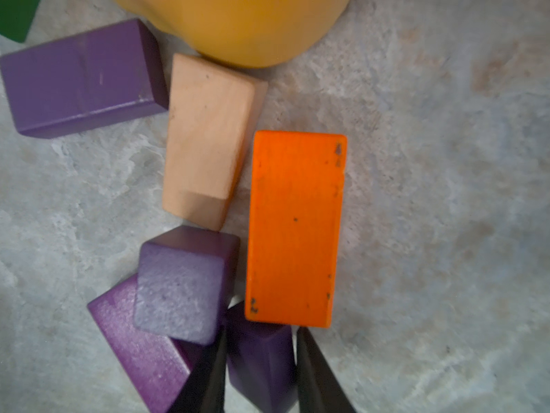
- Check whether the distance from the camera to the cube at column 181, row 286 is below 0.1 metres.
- yes
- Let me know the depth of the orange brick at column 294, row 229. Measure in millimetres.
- It's about 73 millimetres away.
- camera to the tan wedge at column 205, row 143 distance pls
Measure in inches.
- Depth: 3.3 inches.
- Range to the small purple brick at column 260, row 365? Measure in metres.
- It's 0.077 metres away.
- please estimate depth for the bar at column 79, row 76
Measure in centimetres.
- I'd say 8.3 centimetres.
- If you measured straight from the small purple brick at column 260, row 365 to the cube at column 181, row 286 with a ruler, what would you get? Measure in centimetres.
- Roughly 3.6 centimetres.
